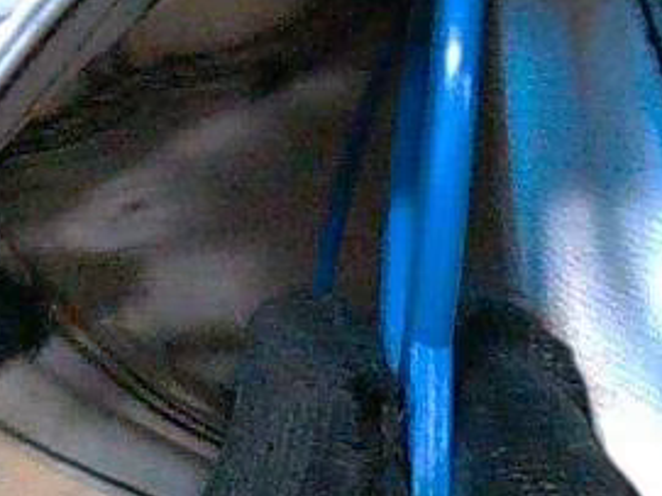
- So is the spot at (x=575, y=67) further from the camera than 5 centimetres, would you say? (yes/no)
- yes
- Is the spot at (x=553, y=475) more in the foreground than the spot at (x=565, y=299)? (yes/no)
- yes
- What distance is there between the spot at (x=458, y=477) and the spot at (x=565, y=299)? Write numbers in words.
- five centimetres
